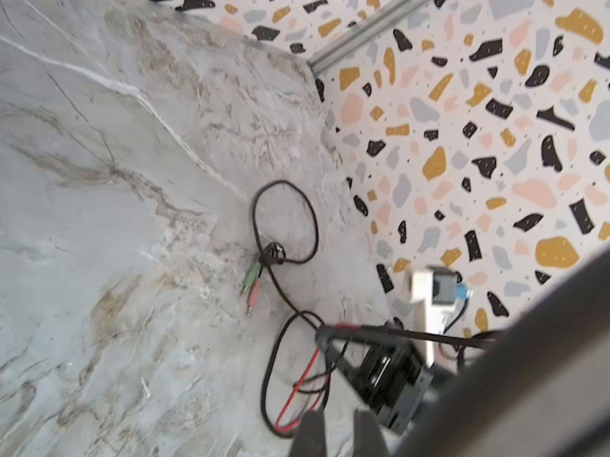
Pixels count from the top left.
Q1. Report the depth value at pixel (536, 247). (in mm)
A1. 701

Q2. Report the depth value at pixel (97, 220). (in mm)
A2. 407

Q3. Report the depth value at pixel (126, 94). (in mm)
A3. 470

